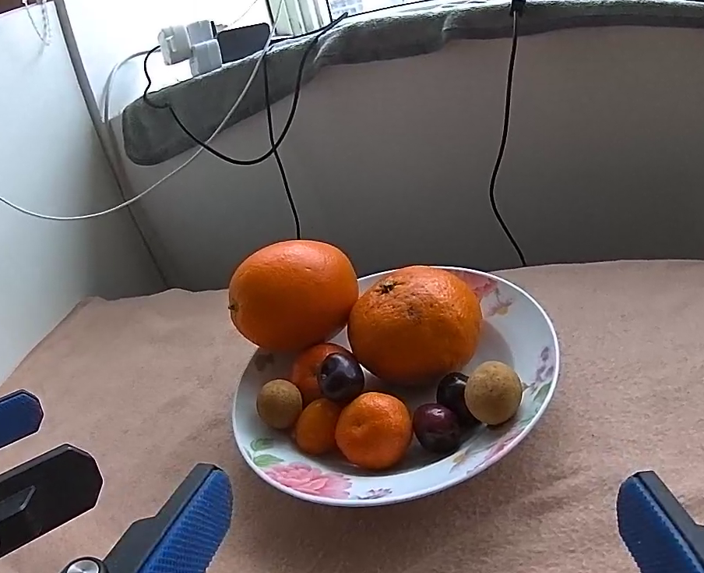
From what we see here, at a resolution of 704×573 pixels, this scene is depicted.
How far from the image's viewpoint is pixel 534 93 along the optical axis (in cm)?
38.9

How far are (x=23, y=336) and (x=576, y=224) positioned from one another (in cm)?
61.7

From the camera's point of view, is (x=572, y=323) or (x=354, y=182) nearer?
(x=572, y=323)

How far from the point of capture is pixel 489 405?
19.7 cm

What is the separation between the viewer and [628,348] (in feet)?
0.80

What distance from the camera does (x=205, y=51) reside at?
50.3 centimetres

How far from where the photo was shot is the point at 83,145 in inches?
21.69

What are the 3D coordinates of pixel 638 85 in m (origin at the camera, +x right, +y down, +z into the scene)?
(0.249, -0.191, 0.350)

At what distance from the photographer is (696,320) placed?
24.4 cm

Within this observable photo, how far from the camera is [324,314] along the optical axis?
0.26 meters

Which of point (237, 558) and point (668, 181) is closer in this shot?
point (237, 558)

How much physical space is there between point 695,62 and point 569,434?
0.36 meters

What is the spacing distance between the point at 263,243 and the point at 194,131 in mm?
161

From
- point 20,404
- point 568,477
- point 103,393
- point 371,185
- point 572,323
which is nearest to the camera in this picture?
point 20,404

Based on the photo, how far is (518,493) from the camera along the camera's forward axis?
19.5 cm

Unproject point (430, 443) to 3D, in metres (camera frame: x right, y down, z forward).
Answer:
(0.036, 0.073, 0.213)

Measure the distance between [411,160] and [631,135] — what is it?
0.21m

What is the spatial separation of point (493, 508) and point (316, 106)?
402 mm

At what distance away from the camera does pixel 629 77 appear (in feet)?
1.15

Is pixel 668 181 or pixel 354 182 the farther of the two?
pixel 354 182

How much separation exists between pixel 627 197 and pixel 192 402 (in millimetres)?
424

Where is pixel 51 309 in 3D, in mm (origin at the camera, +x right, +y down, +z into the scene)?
(-370, 17, 505)

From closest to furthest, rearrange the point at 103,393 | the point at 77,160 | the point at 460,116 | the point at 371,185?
the point at 103,393 → the point at 460,116 → the point at 371,185 → the point at 77,160
